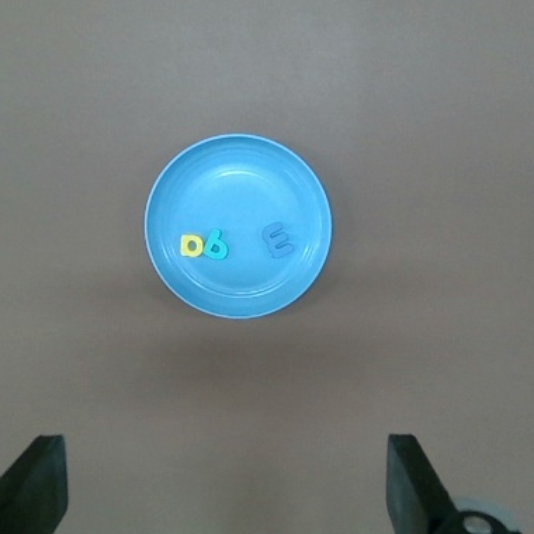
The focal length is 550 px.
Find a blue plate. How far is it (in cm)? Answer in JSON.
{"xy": [238, 245], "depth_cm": 59.7}
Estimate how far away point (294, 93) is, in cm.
57.7
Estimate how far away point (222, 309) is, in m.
0.59
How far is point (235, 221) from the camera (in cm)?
59.4
